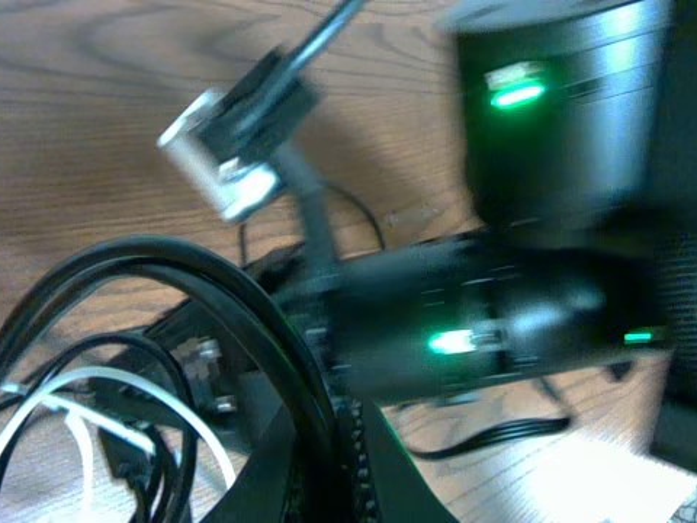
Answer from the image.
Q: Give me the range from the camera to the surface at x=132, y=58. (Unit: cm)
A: 40.0 cm
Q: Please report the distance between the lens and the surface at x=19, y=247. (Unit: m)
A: 0.321 m
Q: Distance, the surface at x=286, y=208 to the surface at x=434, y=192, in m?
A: 0.202 m
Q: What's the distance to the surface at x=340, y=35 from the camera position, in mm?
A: 542 mm
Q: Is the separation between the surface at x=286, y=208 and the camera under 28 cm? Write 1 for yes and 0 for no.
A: 0
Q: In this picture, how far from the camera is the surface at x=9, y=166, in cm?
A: 32.9 cm
